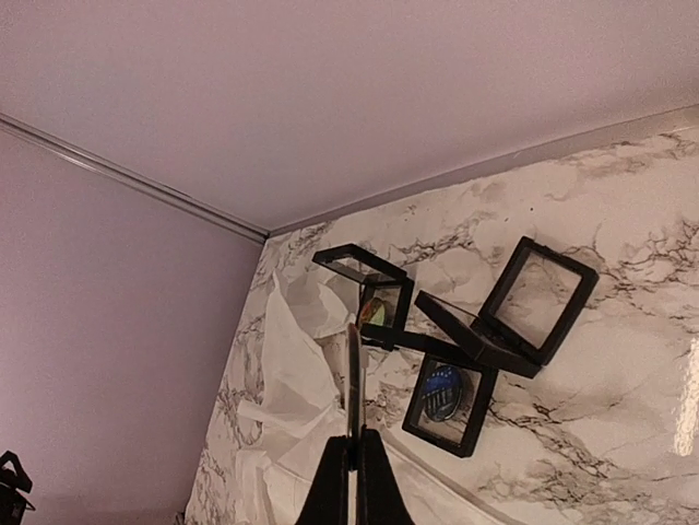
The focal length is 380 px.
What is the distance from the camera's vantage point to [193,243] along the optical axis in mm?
823

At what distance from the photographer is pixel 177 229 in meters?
0.807

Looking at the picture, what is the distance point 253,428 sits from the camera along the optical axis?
54.0cm

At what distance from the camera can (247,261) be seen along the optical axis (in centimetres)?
88.4

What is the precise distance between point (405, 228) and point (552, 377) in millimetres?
237

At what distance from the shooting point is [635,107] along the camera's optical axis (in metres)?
0.203

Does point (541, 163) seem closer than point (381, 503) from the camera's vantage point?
No

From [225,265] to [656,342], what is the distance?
32.71 inches

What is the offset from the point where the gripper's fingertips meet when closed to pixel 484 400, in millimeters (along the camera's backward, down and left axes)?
(-145, 47, -99)

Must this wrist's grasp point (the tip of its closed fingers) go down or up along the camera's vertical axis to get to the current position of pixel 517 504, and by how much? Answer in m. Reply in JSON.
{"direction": "down", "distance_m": 0.104}

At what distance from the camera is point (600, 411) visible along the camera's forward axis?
17.2 cm

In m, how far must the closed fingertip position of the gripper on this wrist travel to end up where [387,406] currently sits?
0.250

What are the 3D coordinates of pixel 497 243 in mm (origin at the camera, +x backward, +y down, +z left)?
(-290, -13, -128)

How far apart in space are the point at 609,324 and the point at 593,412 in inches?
2.14

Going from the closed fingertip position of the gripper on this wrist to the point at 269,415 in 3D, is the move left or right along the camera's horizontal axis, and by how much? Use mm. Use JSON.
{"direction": "left", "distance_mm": 88}

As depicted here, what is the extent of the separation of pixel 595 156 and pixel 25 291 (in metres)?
0.955

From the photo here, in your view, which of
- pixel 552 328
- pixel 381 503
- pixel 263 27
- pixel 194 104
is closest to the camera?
pixel 381 503

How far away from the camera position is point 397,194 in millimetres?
462

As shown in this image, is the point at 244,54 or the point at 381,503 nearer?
the point at 381,503

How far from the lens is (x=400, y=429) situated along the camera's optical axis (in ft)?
0.987

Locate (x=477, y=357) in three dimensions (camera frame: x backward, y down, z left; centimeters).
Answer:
(-18.4, 5.1, -7.1)

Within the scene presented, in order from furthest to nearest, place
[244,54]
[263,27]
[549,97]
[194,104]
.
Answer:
[194,104] > [244,54] > [263,27] > [549,97]

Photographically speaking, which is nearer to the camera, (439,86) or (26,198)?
(439,86)

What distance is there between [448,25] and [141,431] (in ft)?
2.957

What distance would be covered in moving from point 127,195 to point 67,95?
32.5 cm

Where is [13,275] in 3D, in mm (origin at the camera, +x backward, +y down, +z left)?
(-597, 32, 702)

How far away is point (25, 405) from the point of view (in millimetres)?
578
